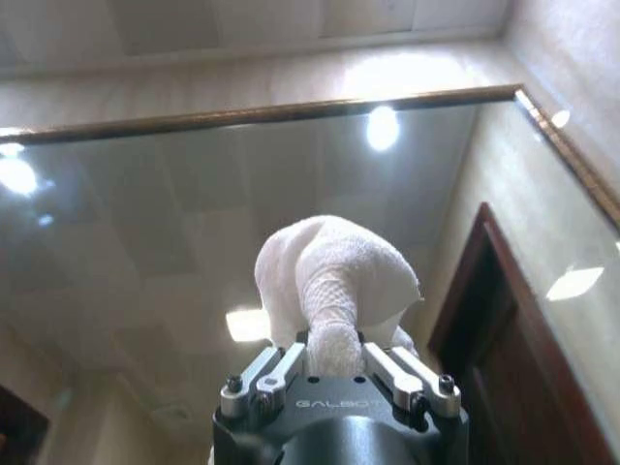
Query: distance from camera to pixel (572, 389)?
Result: Its depth is about 80.3 cm.
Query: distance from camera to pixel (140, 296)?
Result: Its depth is about 151.2 cm.
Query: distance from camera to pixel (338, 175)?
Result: Its depth is about 126.8 cm.
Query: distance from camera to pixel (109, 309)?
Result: Its depth is about 153.8 cm.
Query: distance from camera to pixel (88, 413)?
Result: Its depth is about 174.3 cm.
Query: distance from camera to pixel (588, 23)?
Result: Its depth is about 71.2 cm.
